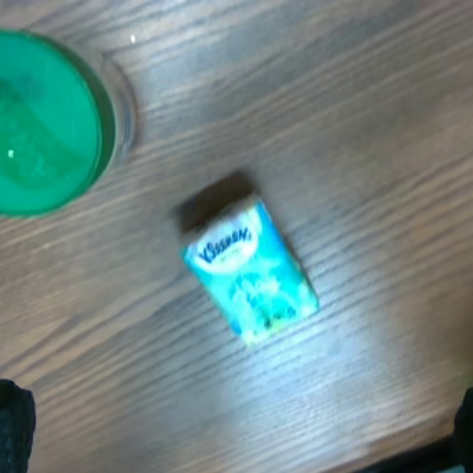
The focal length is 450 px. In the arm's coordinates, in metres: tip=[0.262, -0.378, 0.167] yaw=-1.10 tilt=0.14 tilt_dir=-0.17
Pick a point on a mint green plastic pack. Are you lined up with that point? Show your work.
Mint green plastic pack: pixel (241, 260)
Where the gripper would land: (214, 210)
Error right in the picture ≈ 0.013 m
Error up in the picture ≈ -0.022 m
Picture right, in the arm's axes = (cos(yaw), sin(yaw)) = (cos(-1.10), sin(-1.10)) = (0.454, -0.891)
Picture up, in the arm's axes = (-sin(yaw), cos(yaw)) = (0.891, 0.454)
Move = error right × picture right + error up × picture up = 0.013 × (0.454, -0.891) + (-0.022) × (0.891, 0.454) = (-0.014, -0.022) m
New position = tip + move = (0.262, -0.378) + (-0.014, -0.022) = (0.248, -0.400) m
Length of the move = √((-0.014)² + (-0.022)²) = 0.026 m
Lined up (within 0.02 m)? 0.026 ≥ 0.02, so no
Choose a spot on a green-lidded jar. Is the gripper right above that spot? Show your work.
Green-lidded jar: pixel (24, 116)
Where the gripper would land: (214, 210)
Error right in the picture ≈ -0.068 m
Error up in the picture ≈ 0.055 m
Picture right, in the arm's axes = (cos(yaw), sin(yaw)) = (cos(-1.10), sin(-1.10)) = (0.454, -0.891)
Picture up, in the arm's axes = (-sin(yaw), cos(yaw)) = (0.891, 0.454)
Move = error right × picture right + error up × picture up = -0.068 × (0.454, -0.891) + 0.055 × (0.891, 0.454) = (0.018, 0.086) m
New position = tip + move = (0.262, -0.378) + (0.018, 0.086) = (0.280, -0.292) m
Length of the move = √(0.018² + 0.086²) = 0.088 m
Lined up (within 0.02 m)? 0.088 ≥ 0.02, so no
